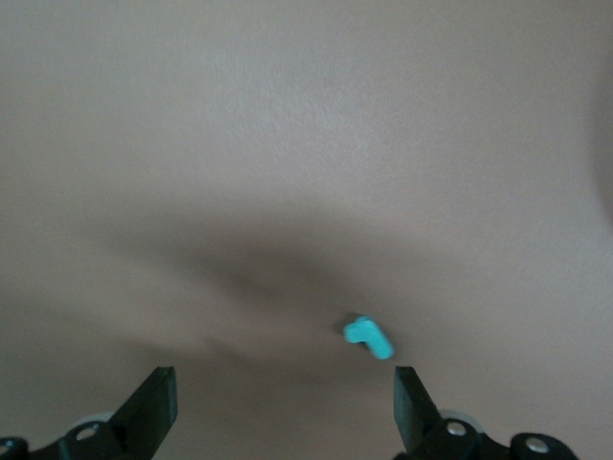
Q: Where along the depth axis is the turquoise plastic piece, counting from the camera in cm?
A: 19.8 cm
